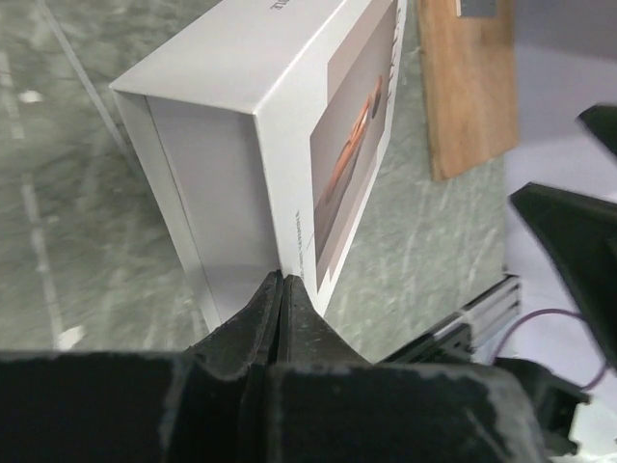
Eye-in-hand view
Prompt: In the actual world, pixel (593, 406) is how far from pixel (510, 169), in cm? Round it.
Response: The distance is about 38 centimeters.

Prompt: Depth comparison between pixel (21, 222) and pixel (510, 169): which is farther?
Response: Pixel (510, 169), it's more distant.

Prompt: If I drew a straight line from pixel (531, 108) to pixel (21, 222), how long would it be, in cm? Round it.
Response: About 65 centimeters.

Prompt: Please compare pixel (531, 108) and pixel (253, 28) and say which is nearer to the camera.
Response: Pixel (253, 28).

